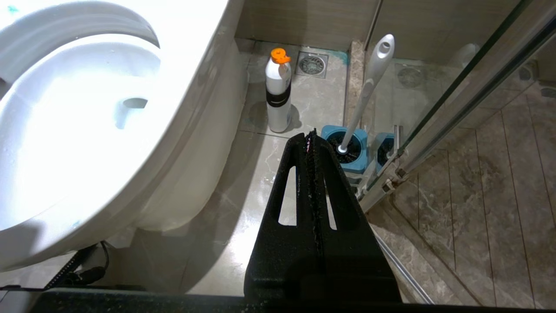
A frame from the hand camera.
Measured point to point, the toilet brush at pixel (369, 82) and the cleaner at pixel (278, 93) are 0.277 m apart.
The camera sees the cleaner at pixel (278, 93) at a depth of 0.636 m.
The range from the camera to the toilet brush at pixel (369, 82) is 0.395 m.
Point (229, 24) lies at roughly 0.448 m from the camera.
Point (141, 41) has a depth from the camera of 0.490 m.
